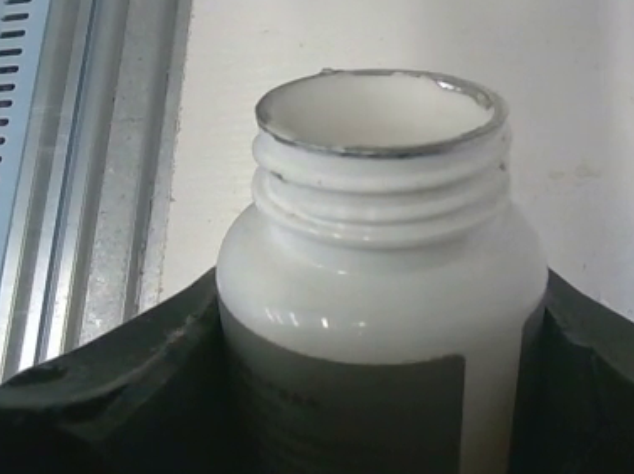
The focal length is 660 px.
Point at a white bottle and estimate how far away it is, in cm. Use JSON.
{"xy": [382, 266], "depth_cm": 8.0}
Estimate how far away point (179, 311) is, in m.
0.100
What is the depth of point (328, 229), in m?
0.079
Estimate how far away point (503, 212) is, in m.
0.089
